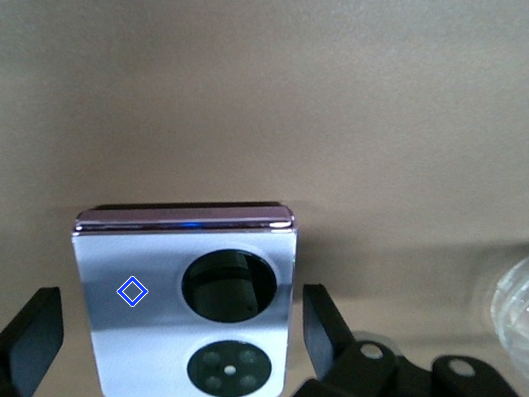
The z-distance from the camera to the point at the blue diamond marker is 5.4 inches.
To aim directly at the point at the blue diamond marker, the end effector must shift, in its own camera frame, up.
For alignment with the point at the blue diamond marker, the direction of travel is left.
